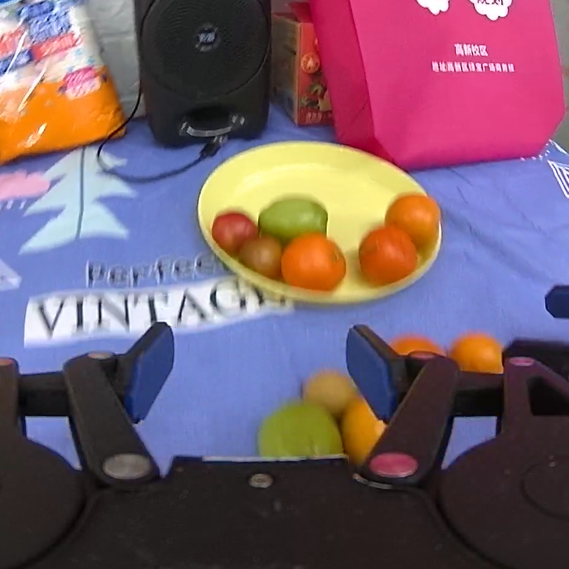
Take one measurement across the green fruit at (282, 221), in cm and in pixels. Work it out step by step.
Physical span ≈ 4.8 cm
Opposite edges: (259, 227), (326, 210)
Span in the image = √((326 − 259)² + (227 − 210)²) = 69 px
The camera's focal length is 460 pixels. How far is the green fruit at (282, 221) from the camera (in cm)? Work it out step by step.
Depth = focal length × physical span ÷ span in the image = 460 × 4.8 ÷ 69 = 32.0 cm
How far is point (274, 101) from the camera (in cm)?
53.5
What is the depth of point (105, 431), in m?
0.070
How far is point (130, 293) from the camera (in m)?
0.289
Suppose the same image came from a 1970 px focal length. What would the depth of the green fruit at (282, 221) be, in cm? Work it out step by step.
Depth = focal length × physical span ÷ span in the image = 1970 × 4.8 ÷ 69 = 137.0 cm
